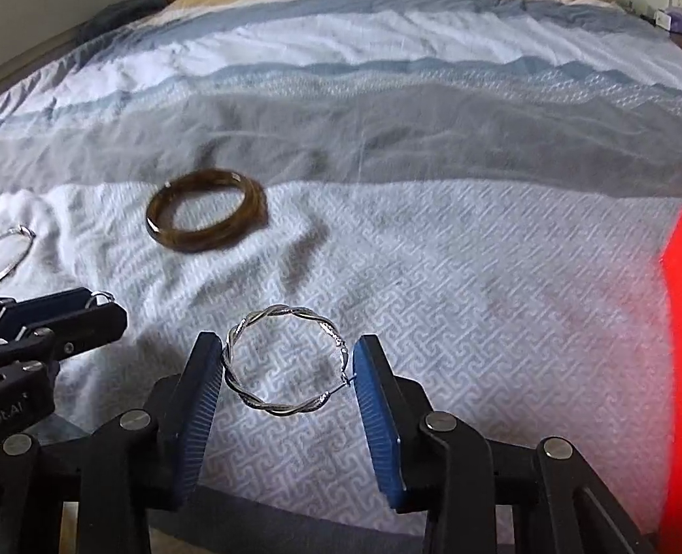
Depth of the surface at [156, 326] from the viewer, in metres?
~0.182 m.

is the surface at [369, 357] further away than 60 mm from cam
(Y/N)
Y.

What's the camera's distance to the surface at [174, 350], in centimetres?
~17.1 cm.

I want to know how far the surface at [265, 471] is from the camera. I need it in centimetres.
~13.1 cm.

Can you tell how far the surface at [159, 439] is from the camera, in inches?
~2.9 in.

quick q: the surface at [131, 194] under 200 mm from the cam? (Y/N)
N.

